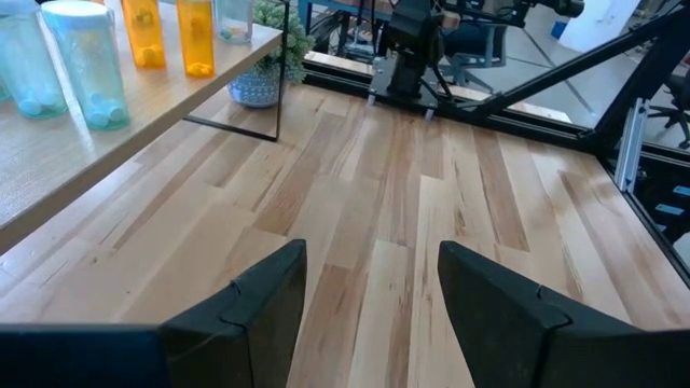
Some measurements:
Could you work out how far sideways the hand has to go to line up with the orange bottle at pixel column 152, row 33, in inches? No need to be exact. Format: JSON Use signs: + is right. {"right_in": -6}
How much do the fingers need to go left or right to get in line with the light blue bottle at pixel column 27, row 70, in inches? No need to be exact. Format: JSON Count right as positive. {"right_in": -7}
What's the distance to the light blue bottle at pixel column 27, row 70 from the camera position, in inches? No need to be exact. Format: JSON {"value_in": 7}
